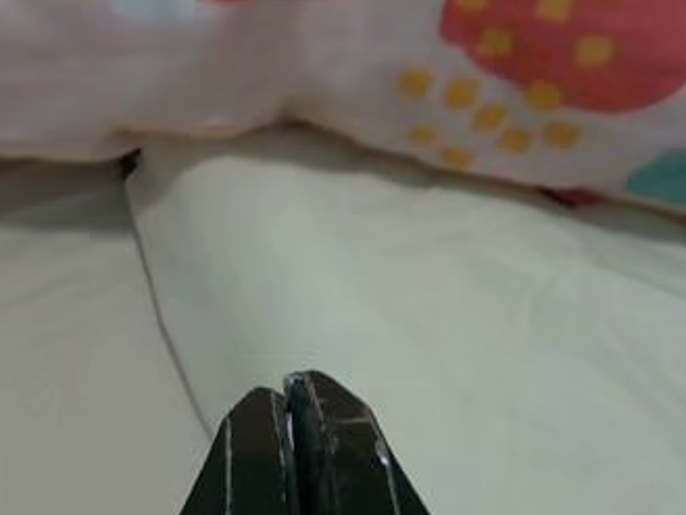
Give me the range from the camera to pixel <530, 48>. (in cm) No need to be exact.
25 cm

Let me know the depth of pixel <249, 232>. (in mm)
277 mm

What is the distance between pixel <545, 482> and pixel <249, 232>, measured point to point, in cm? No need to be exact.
12 cm

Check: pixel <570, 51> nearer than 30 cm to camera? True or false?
true

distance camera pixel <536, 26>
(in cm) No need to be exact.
24 cm

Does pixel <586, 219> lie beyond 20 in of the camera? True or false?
false

